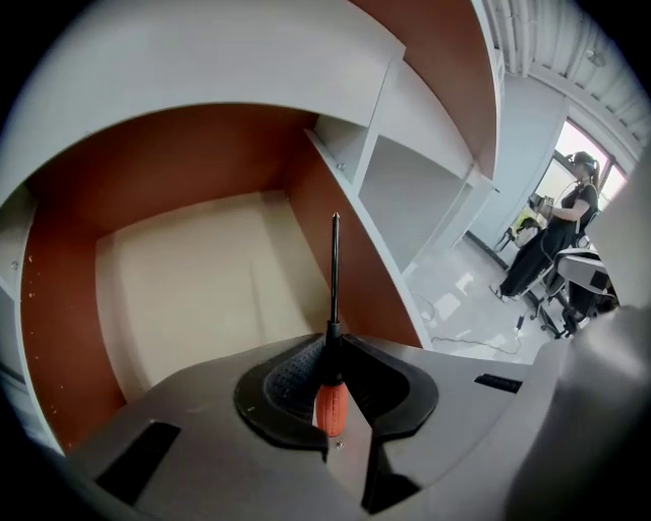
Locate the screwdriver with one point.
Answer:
(333, 405)

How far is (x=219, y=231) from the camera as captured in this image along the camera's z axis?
14.9 centimetres

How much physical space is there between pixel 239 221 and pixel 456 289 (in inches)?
58.77

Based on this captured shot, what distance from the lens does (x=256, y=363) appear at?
61mm

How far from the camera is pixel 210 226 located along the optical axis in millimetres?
147

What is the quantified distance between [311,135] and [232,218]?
0.130 meters

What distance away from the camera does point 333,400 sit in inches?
3.75

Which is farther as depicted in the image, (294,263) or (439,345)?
(439,345)

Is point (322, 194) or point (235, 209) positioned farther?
point (235, 209)

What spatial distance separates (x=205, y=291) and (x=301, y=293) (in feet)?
0.315

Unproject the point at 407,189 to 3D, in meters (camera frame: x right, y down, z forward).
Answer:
(0.305, -0.280, 0.548)

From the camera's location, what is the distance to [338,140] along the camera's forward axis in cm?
12.3

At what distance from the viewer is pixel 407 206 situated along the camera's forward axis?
0.574 m

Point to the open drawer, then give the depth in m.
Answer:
(192, 290), 0.118 m

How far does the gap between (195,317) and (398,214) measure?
70.3 cm

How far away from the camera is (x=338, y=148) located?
0.126 m

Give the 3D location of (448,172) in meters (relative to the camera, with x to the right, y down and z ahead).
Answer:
(0.387, -0.290, 0.397)

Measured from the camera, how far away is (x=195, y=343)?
0.103m

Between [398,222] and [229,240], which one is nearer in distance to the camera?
[229,240]
